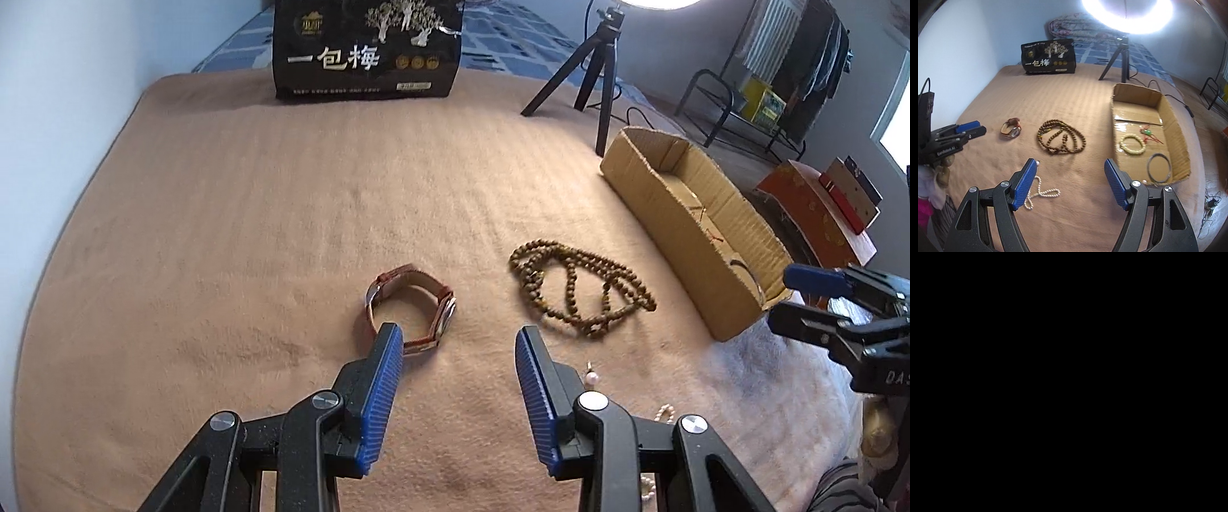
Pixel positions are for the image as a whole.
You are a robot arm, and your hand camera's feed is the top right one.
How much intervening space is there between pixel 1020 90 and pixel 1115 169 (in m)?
0.448

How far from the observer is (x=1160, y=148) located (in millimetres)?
232

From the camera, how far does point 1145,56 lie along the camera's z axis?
0.690 meters

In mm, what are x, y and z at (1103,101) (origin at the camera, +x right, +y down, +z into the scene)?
(100, -85, 350)

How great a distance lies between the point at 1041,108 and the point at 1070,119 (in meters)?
0.102

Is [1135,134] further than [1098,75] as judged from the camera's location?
No

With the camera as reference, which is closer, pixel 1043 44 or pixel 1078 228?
pixel 1078 228

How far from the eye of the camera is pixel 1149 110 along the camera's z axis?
30.6cm

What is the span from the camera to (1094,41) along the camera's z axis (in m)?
0.867

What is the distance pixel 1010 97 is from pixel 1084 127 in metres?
0.305

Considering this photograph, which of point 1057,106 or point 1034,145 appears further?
point 1057,106

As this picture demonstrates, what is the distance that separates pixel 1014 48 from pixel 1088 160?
2.720ft

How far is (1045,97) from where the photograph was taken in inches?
15.02

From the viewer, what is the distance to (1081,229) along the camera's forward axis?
160mm

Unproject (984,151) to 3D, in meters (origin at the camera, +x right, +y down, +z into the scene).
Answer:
(-0.247, 0.063, 0.274)

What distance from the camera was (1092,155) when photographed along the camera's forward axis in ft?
0.819

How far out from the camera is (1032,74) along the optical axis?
0.499 m
